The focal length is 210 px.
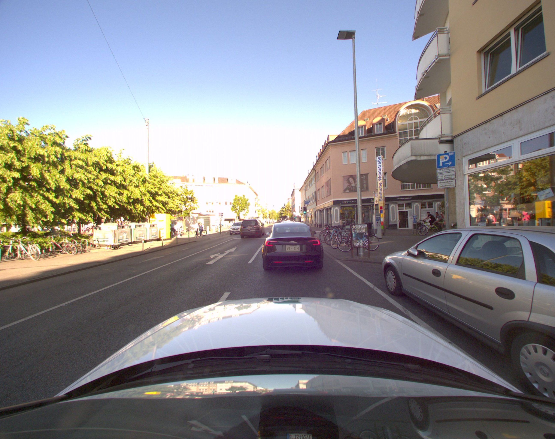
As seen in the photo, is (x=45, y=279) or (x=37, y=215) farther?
(x=37, y=215)

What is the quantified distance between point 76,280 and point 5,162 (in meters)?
7.48

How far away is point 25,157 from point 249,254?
1215 centimetres

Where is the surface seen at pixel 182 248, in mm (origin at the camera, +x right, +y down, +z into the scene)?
(-6267, 1920, 13190)

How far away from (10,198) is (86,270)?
5.80 metres

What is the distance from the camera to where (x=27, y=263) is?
8950 mm

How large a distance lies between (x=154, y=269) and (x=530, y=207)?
460 inches

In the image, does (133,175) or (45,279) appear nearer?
(45,279)

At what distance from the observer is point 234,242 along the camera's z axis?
1512 cm

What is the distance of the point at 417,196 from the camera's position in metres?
23.3

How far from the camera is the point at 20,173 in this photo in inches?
382

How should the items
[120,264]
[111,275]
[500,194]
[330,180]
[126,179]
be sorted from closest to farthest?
[111,275] → [500,194] → [120,264] → [126,179] → [330,180]

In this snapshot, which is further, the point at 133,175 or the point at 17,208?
the point at 133,175

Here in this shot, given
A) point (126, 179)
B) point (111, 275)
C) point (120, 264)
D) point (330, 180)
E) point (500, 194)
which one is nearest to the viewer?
point (111, 275)

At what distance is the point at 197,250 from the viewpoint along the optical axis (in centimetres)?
1199

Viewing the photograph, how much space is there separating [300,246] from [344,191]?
22192 millimetres

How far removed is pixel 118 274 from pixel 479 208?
12.5m

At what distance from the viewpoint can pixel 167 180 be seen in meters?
20.8

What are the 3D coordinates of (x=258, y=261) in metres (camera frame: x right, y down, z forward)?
(-0.86, 1.58, 7.69)

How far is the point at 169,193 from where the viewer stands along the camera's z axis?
68.7 ft

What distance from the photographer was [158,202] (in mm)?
19341

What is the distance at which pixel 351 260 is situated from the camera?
24.9 ft

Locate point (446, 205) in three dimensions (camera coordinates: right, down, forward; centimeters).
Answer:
(809, -60, 1016)
